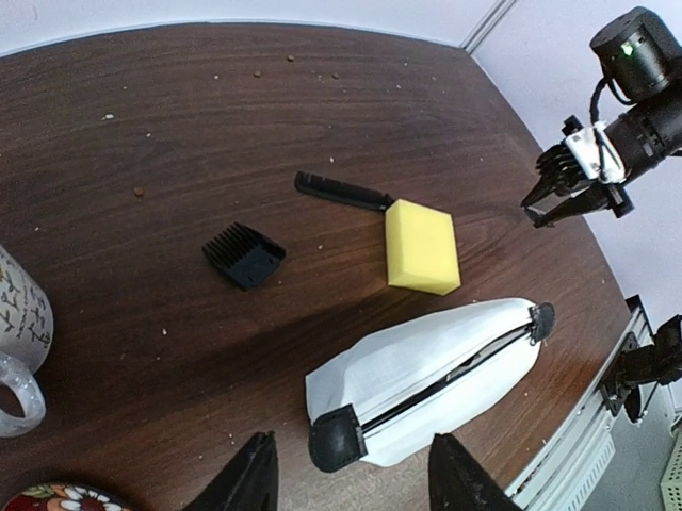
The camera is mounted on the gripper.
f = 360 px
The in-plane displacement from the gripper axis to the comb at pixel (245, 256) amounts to 9.2cm to the left and 2.7cm down.
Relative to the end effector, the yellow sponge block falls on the right.
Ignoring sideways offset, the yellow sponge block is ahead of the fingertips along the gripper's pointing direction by 27.5cm.
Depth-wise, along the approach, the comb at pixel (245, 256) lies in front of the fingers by 20.9cm.
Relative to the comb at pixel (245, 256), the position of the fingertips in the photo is lower.
